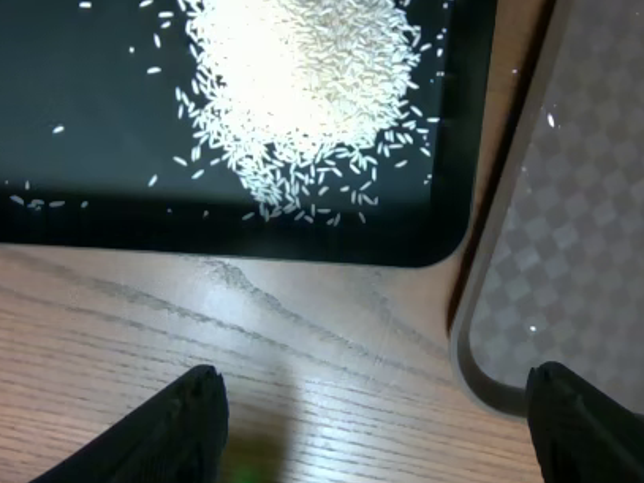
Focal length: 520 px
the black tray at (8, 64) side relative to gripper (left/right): left
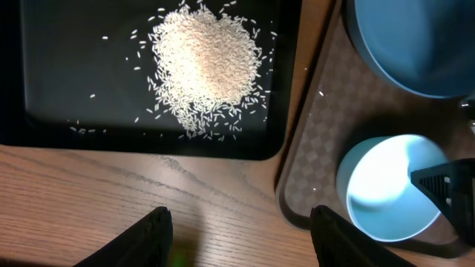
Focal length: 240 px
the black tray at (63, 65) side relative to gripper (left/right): left
